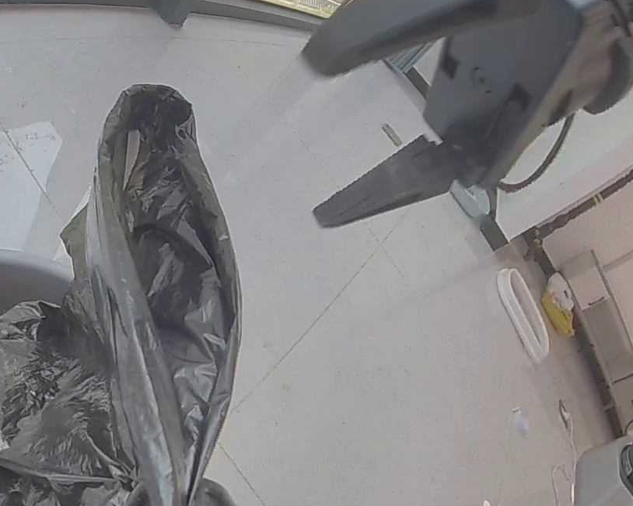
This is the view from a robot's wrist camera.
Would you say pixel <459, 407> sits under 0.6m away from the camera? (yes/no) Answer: No.
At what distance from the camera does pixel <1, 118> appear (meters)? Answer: 0.521m.
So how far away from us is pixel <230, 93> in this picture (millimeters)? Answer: 1078mm.
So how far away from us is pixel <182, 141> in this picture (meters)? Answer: 0.136m.
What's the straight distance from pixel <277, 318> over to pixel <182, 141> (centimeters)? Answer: 64.4cm.
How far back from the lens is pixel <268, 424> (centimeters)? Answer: 62.1cm.
